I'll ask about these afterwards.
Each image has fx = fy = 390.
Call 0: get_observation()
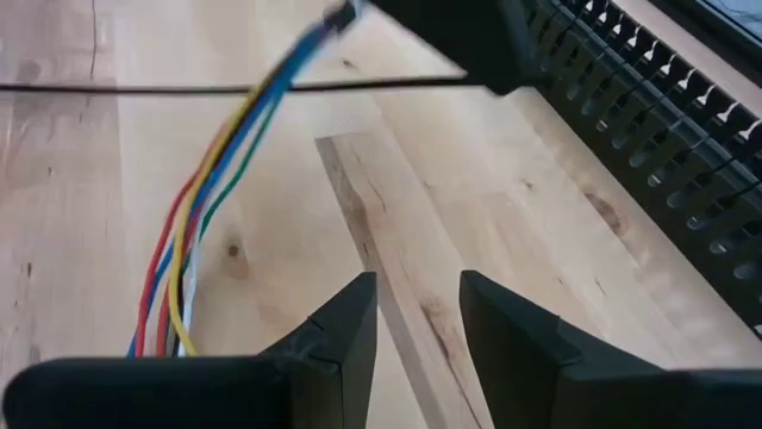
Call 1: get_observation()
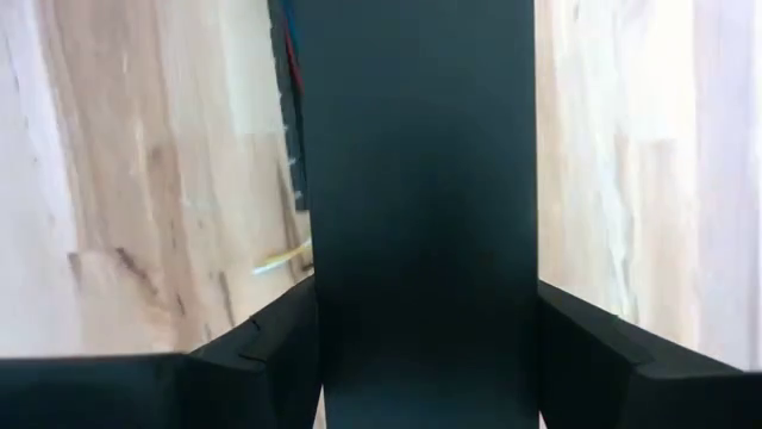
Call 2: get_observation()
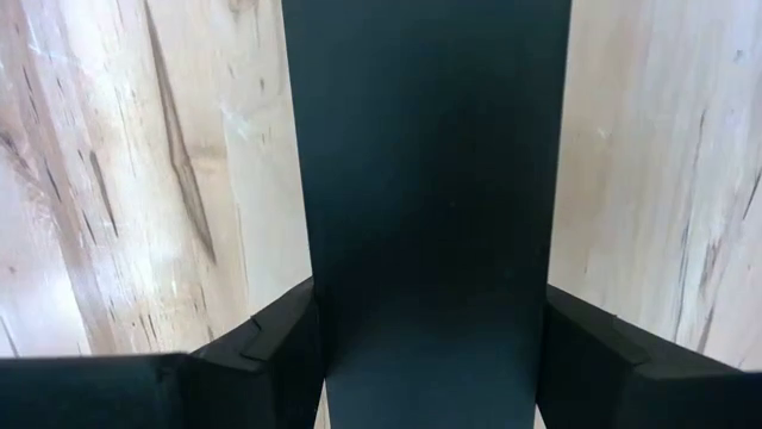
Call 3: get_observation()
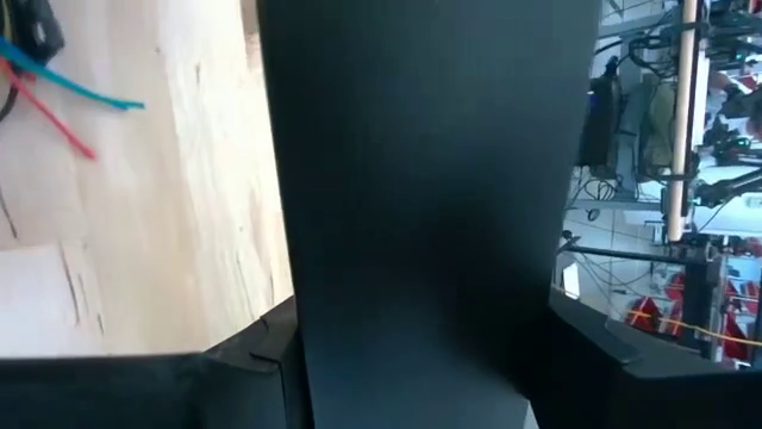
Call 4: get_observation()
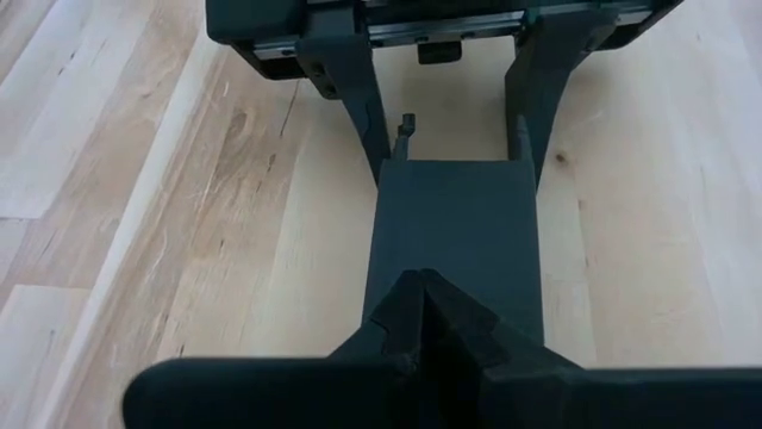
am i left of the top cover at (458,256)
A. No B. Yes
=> B
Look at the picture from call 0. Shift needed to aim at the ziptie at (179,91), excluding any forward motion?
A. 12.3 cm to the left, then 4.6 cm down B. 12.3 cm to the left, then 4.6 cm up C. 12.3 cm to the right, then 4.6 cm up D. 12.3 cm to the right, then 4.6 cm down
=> B
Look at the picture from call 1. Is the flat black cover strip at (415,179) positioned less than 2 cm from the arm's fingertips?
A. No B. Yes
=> A
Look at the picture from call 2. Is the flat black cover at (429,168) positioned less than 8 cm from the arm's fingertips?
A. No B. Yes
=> B
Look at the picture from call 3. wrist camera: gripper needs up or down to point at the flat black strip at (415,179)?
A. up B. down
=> A
